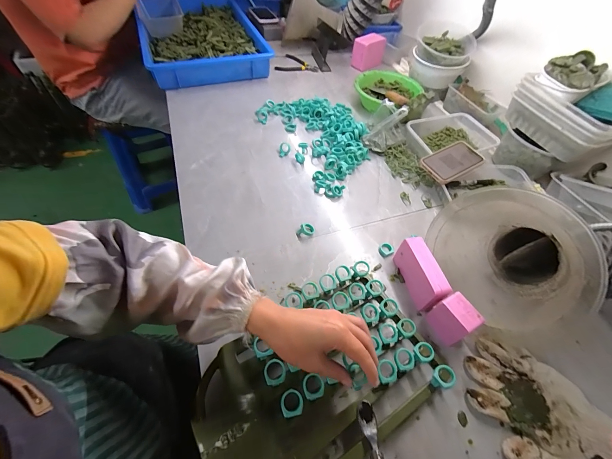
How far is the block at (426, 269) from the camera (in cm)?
47.2
